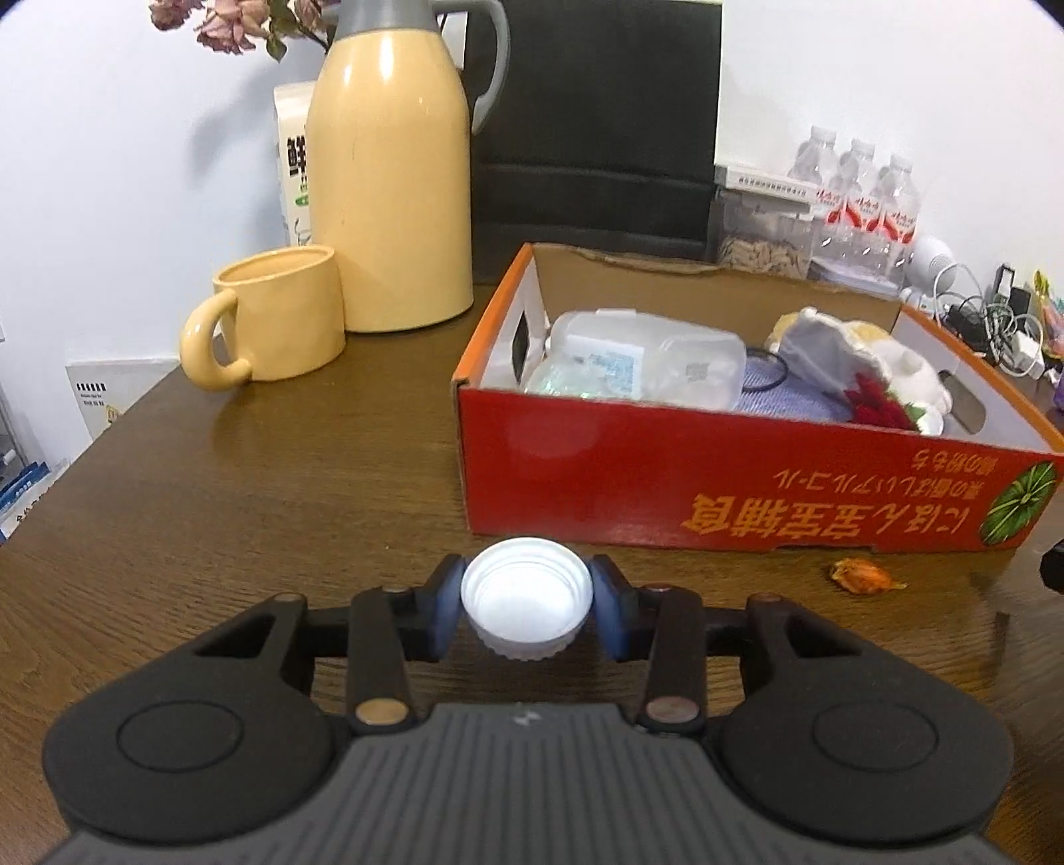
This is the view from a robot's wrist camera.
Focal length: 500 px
How far apart are the white lid at column 526, row 589 and the yellow mug at column 278, row 301 in real space, point to point, in inches? No need to be exact.
10 inches
Which of these two is further from the camera: the red cardboard box at column 556, row 466, the yellow mug at column 278, row 301?
That would be the yellow mug.
Exceeds 2 inches in width: the white lid at column 526, row 589?
no
